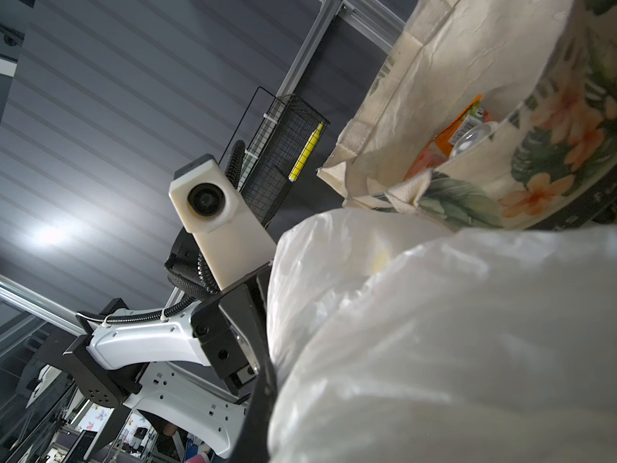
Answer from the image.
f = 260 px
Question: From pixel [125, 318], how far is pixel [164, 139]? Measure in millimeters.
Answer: 430

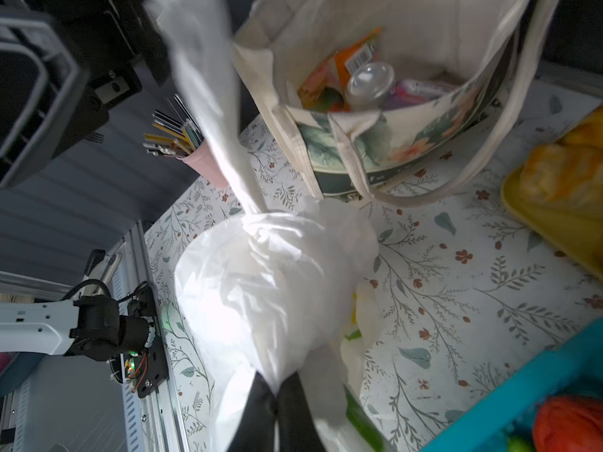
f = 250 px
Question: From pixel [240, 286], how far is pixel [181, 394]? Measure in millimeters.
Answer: 449

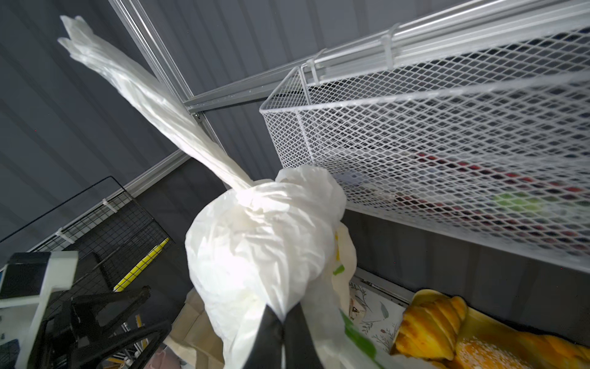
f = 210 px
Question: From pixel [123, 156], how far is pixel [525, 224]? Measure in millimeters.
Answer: 654

